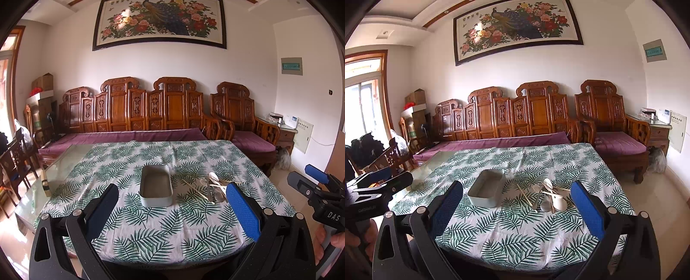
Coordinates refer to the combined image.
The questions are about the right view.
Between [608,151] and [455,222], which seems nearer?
[455,222]

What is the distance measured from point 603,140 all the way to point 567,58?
1071 mm

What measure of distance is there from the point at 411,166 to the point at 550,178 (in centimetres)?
203.2

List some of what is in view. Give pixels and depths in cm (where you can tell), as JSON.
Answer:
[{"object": "side cabinet", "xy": [657, 131]}, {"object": "grey rectangular tray", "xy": [486, 190], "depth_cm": 57.5}, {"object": "leaf-print tablecloth", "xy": [518, 237], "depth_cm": 34.0}, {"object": "wooden chair", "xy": [388, 159]}]

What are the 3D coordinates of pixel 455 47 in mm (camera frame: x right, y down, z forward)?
(-943, -1507, 1461)

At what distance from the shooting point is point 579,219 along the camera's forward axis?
0.354 meters

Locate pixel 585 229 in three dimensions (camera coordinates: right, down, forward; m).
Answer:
(0.216, 0.265, 0.311)

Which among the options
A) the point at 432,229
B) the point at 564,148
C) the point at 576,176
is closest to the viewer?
the point at 432,229

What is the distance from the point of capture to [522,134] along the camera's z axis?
163.6 centimetres

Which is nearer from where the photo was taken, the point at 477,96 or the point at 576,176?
the point at 576,176

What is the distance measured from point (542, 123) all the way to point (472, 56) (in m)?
1.364

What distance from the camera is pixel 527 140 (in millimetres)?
1435

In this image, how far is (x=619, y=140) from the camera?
40.94 inches

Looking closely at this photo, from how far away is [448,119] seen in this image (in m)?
1.870

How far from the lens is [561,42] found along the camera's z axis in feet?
3.996

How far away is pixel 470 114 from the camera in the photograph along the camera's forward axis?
1761 millimetres

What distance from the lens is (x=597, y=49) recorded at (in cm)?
114.3

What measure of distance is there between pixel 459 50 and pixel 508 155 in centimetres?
179.1
